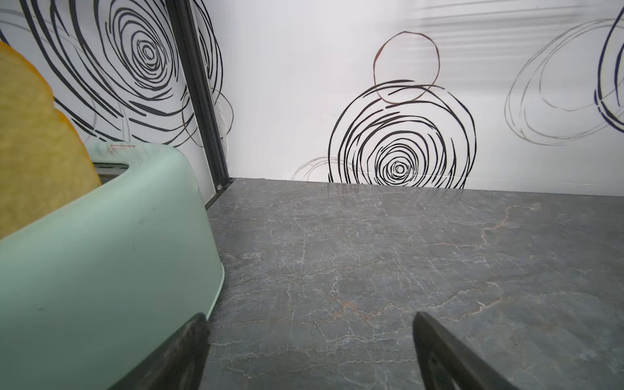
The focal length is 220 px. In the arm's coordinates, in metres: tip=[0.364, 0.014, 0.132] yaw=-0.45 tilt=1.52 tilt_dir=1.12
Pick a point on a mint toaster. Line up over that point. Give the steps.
Mint toaster: at (101, 270)
Spot straight below the gripper: below the image
Gap right in the image ≈ -0.114 m
Gap up in the image ≈ 0.027 m
Image right, in the arm's axes = (cos(yaw), sin(yaw)) = (cos(-0.45), sin(-0.45)) = (0.900, -0.435)
Image up, in the arm's axes = (-sin(yaw), cos(yaw)) = (0.435, 0.900)
Move = gap right × image right + gap up × image up = -0.114 × (0.900, -0.435) + 0.027 × (0.435, 0.900) = (-0.091, 0.074) m
New position = tip + move = (0.364, 0.014) + (-0.091, 0.074) = (0.273, 0.088) m
Length of the move = √((-0.091)² + 0.074²) = 0.117 m
Lined up already (within 0.02 m)? 0.117 ≥ 0.02, so no
